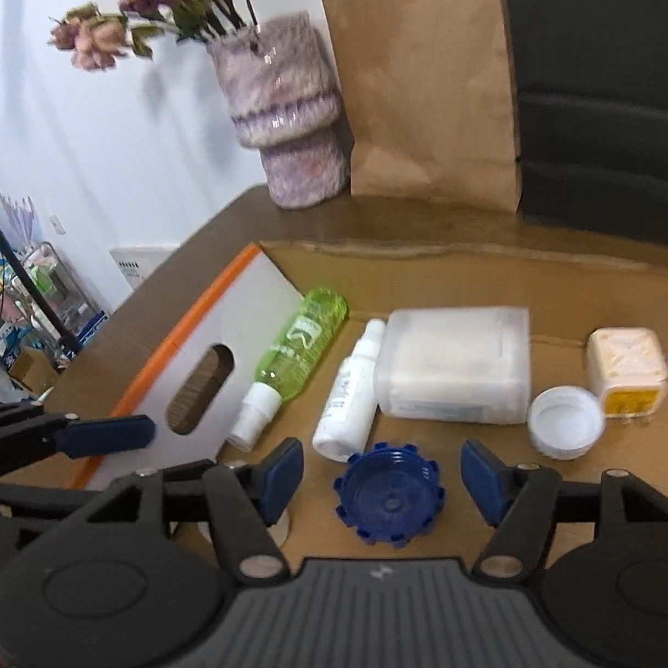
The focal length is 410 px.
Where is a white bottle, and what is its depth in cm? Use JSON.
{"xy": [350, 394], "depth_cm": 23.3}
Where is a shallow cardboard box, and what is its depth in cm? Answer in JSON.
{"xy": [493, 278], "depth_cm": 24.3}
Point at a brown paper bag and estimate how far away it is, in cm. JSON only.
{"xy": [427, 81], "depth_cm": 34.4}
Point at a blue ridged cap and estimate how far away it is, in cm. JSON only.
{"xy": [389, 495], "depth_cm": 19.9}
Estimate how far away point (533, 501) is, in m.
0.08
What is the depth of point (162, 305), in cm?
40.7
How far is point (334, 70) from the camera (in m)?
0.41
